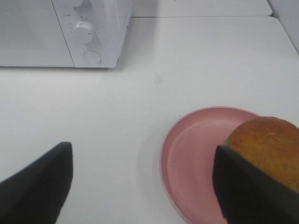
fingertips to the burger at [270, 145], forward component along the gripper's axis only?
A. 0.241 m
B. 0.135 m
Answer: B
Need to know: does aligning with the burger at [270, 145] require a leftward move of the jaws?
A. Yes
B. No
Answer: B
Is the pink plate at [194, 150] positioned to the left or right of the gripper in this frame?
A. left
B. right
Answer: B
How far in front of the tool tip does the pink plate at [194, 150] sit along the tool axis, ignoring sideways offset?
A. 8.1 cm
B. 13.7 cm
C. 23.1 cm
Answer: C
